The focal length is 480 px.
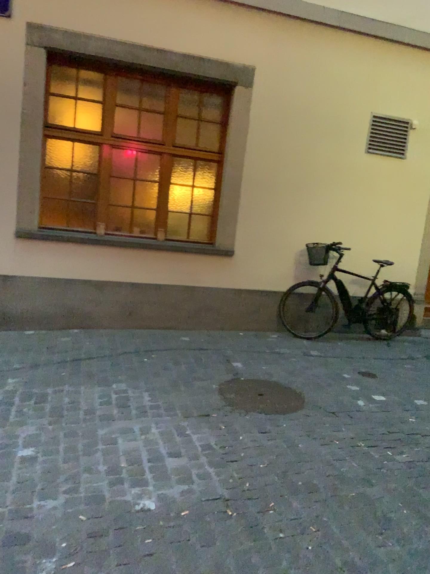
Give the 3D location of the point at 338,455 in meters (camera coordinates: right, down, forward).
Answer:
(0.76, 1.07, 2.94)

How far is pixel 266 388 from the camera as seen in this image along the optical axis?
407 centimetres

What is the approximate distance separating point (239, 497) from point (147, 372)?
1.95m

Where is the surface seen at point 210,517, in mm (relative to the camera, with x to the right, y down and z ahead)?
(-17, 1105, 2225)

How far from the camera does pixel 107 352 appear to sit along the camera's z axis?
4.60 m

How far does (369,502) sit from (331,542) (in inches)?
17.0

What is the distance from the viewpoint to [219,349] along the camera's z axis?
4.97 m

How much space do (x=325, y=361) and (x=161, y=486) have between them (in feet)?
9.45

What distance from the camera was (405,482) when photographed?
8.75ft

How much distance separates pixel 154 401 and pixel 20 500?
55.9 inches

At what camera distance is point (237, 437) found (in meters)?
3.11

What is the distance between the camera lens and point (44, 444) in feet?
9.30

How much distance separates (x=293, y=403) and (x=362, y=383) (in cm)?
97

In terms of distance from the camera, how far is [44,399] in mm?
3479

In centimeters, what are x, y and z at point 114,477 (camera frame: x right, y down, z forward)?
(-53, 104, 252)

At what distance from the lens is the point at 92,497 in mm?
2324

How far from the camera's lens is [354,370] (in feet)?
15.6
